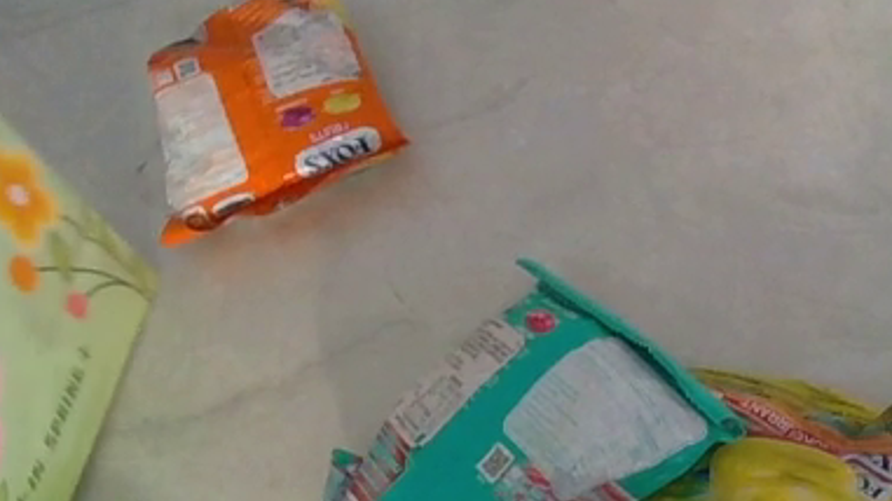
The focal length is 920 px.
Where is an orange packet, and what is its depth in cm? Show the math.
Position in the image: (272, 111)
Opposite edges: (161, 134), (359, 44)
Size in the image = sqrt((359 - 161)^2 + (134 - 44)^2) = 217 px
True size ≈ 11.1 cm
Distance from the camera = focal length * true size / size in the image = 920 * 11.1 / 217 = 47.1 cm
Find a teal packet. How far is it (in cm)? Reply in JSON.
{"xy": [560, 415], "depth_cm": 31.5}
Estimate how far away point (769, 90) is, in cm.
43.8
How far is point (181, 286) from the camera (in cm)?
47.3
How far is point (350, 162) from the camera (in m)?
0.46
